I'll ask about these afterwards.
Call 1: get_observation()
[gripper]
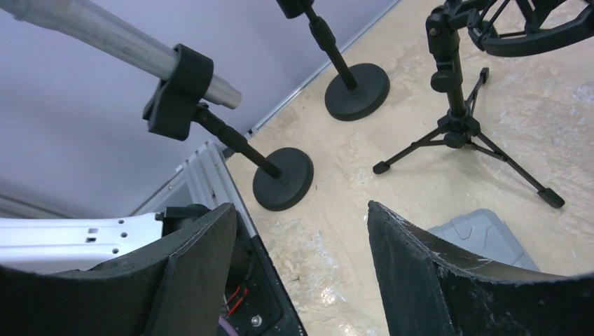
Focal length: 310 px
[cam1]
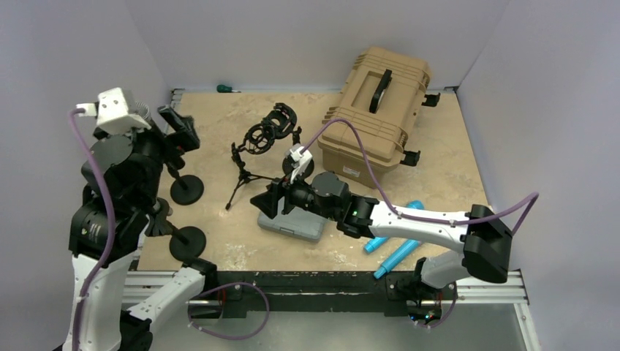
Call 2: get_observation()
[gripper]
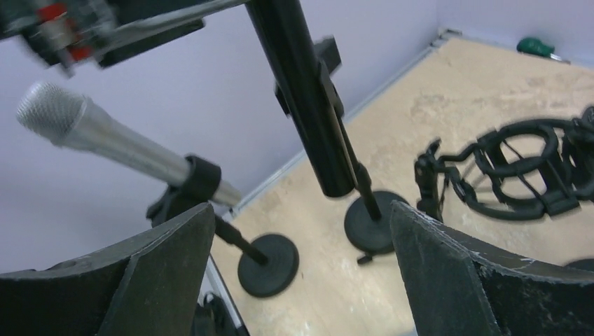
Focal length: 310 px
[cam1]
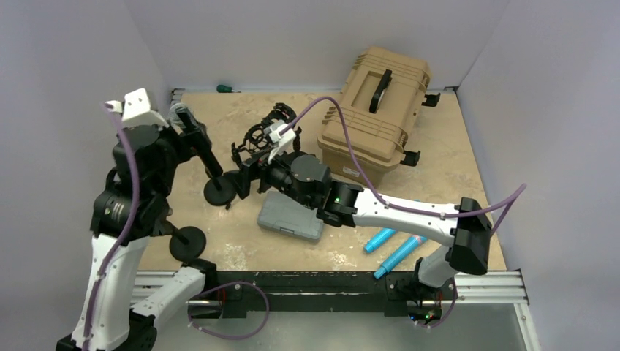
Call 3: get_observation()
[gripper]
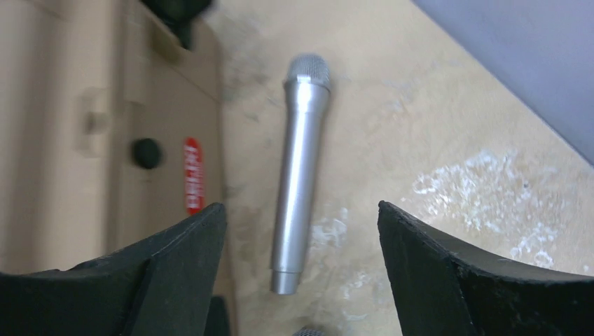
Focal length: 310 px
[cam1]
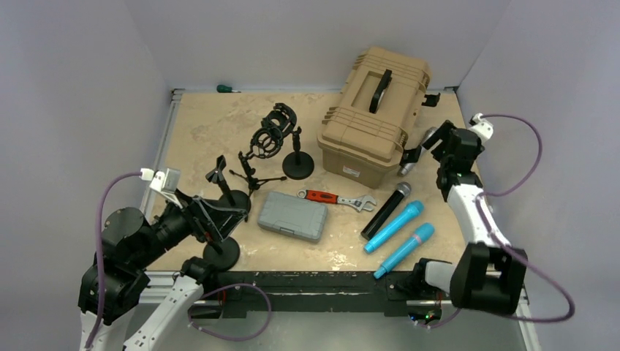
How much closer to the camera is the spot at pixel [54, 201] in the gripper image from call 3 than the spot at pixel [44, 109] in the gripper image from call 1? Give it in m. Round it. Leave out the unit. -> 0.32
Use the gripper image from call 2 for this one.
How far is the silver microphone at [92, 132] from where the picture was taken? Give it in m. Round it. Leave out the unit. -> 0.25
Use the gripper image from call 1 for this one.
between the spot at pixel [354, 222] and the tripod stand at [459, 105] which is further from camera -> spot at pixel [354, 222]
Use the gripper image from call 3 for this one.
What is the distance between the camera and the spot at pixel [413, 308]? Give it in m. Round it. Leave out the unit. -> 0.10
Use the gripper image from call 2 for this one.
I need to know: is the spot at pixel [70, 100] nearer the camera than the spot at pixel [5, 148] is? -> yes
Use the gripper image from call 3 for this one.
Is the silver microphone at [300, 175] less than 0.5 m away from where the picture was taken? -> yes
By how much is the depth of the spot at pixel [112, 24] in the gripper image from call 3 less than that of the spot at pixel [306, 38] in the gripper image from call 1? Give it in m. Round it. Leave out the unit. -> 0.41
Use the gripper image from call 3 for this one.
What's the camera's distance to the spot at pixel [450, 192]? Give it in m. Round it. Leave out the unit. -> 0.27
